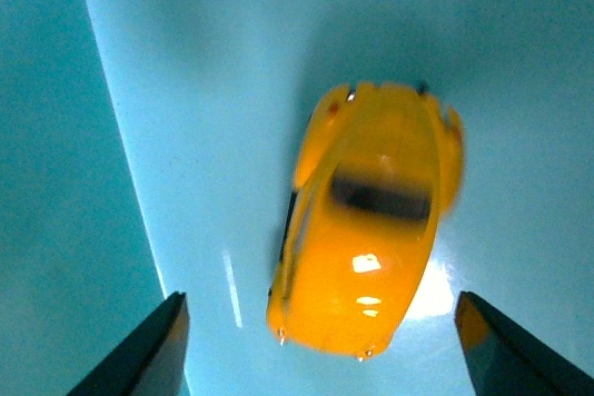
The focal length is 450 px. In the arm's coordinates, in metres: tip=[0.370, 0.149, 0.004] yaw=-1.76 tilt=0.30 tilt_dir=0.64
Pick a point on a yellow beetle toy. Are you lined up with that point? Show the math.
Yellow beetle toy: pixel (366, 220)
Going straight down, the gripper lands at: (320, 266)
Offset right in the picture ≈ 0.010 m
Offset up in the picture ≈ 0.013 m
Picture right, in the arm's axes = (cos(yaw), sin(yaw)) = (cos(-1.76), sin(-1.76)) = (-0.188, -0.982)
Picture up, in the arm's axes = (-sin(yaw), cos(yaw)) = (0.982, -0.188)
Move = offset right × picture right + offset up × picture up = 0.010 × (-0.188, -0.982) + 0.013 × (0.982, -0.188) = (0.011, -0.012) m
Goal = tip + move = (0.370, 0.149) + (0.011, -0.012) = (0.381, 0.137) m
Length of the move = √(0.011² + (-0.012)²) = 0.016 m
Lined up (within 0.02 m)? 0.016 < 0.02, so yes
